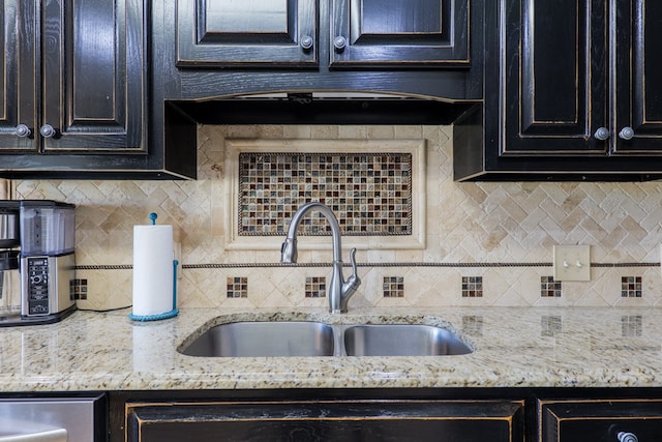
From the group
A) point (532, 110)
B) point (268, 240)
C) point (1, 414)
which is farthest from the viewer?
point (268, 240)

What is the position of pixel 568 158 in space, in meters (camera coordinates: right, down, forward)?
(0.62, -0.16, 1.13)

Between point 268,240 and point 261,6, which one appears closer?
point 261,6

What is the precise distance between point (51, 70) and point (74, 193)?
441 mm

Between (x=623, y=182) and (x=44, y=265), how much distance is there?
1838mm

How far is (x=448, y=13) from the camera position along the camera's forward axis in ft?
3.63

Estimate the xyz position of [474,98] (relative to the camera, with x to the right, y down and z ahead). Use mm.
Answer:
(375, -320, 1122)

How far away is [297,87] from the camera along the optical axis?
3.67 ft

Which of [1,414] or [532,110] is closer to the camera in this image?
[1,414]

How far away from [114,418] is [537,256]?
131 cm

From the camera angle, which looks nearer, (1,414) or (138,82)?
(1,414)

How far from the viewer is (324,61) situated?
1.12 metres

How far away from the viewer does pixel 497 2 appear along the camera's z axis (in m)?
1.11

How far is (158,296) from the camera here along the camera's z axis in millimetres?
1253

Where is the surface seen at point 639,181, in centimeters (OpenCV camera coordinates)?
(104, -13, 144)

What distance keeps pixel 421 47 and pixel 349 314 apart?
0.80 meters

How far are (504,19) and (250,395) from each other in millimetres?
1087

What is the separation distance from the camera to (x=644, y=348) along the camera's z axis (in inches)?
39.0

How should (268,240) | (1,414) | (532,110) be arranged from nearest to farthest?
(1,414) → (532,110) → (268,240)

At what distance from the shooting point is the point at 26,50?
3.59ft

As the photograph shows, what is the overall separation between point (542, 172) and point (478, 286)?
47 cm

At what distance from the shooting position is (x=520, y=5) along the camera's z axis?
1.10 m

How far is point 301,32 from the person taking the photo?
43.6 inches
